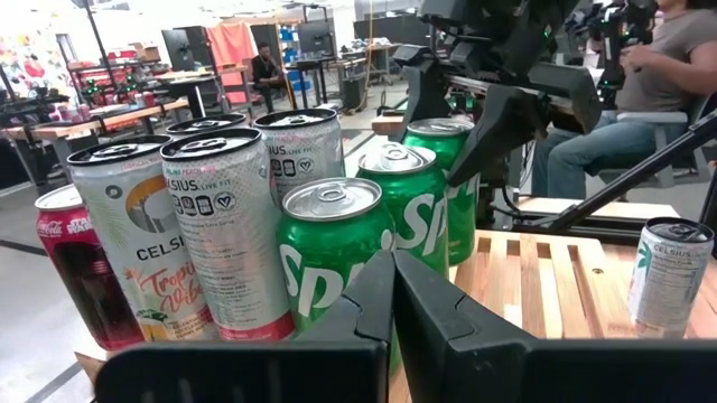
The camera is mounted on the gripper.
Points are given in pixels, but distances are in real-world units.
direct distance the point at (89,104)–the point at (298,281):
419.8 cm.
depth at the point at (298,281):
19.1 cm.
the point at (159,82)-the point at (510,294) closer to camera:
The point at (510,294).
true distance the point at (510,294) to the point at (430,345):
25.7 cm.
